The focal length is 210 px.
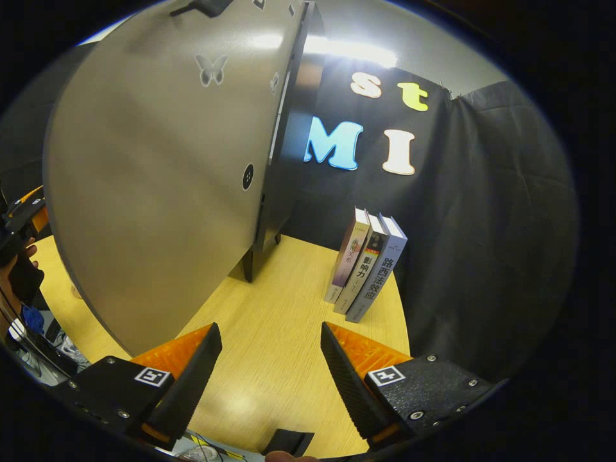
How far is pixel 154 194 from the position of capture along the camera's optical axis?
0.377 feet

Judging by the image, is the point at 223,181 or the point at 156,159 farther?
the point at 223,181

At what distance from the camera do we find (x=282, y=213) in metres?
0.549

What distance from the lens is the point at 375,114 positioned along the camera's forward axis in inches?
33.77

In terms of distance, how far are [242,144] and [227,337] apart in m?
0.375

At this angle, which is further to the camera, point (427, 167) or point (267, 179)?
point (427, 167)

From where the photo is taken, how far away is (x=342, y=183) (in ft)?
2.934

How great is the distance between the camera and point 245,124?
214mm

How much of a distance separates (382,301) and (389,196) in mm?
568

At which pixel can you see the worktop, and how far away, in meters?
(277, 333), 0.355 meters

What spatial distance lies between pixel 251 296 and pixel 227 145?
37.8cm

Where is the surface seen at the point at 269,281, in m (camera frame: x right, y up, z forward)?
(-0.097, -0.147, 0.503)

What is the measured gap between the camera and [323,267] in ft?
1.990

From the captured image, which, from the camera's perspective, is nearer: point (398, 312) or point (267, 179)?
point (267, 179)

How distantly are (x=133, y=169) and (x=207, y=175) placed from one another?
3.69 inches

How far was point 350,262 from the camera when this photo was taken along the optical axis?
414 mm

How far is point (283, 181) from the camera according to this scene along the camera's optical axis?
1.482 feet

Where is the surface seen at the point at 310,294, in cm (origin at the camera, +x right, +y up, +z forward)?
(1.1, -17.9, 48.6)
